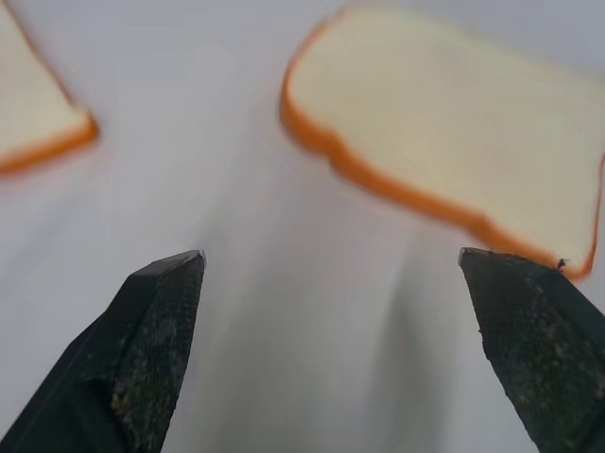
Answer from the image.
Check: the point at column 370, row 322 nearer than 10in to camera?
Yep.

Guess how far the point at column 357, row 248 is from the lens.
5.6in.

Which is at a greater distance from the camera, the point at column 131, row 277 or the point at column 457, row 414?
The point at column 457, row 414.

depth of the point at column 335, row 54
7.0in.

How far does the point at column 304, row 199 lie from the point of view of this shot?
6.0in.

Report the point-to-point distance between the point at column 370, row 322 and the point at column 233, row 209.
2.6in.

